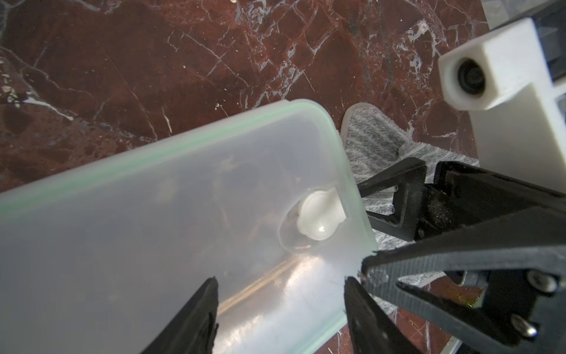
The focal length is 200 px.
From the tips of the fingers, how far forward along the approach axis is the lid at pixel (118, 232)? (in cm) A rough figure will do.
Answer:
5 cm
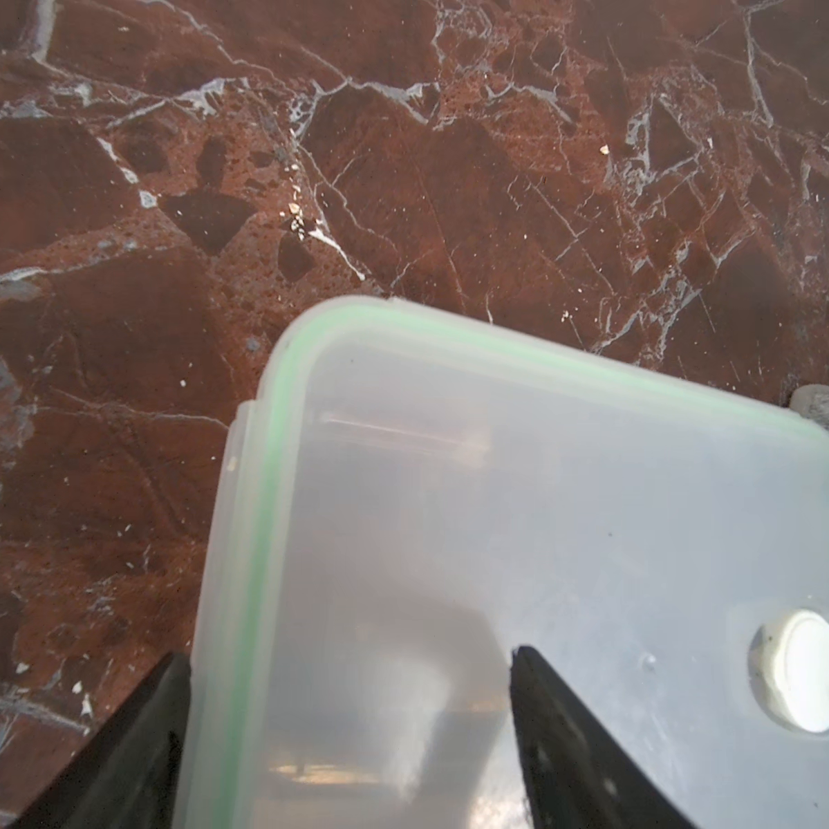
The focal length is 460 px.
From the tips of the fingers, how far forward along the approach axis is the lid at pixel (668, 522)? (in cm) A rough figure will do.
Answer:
4 cm
